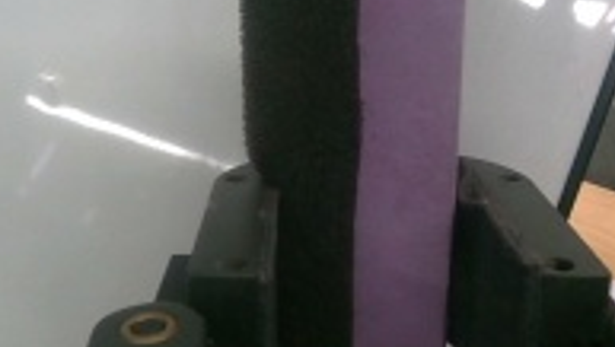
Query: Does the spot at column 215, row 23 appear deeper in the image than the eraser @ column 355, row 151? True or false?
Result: True
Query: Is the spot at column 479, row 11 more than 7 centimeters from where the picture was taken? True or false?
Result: True
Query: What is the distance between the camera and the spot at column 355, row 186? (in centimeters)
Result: 9.4 centimeters
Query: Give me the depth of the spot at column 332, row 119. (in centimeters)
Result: 9.2 centimeters
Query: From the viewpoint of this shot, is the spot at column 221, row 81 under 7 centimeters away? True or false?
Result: False
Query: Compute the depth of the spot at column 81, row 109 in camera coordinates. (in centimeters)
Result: 16.3 centimeters
